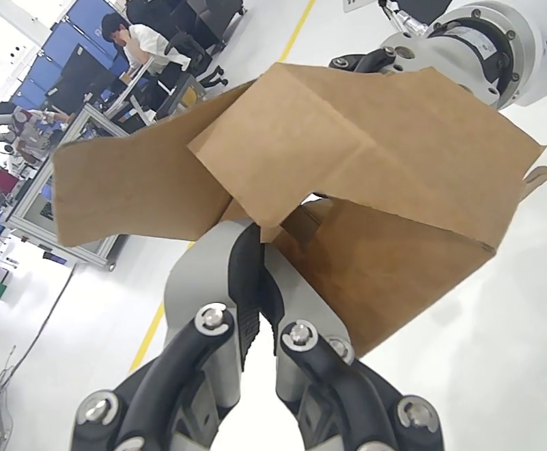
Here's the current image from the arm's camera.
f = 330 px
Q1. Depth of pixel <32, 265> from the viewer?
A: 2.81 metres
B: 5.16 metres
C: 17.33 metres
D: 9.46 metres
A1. B

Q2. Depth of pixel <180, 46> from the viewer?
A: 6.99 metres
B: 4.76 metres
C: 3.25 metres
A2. C

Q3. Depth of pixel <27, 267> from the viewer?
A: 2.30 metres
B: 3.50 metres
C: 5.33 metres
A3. C

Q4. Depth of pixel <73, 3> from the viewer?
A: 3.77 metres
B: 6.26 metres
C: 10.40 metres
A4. B

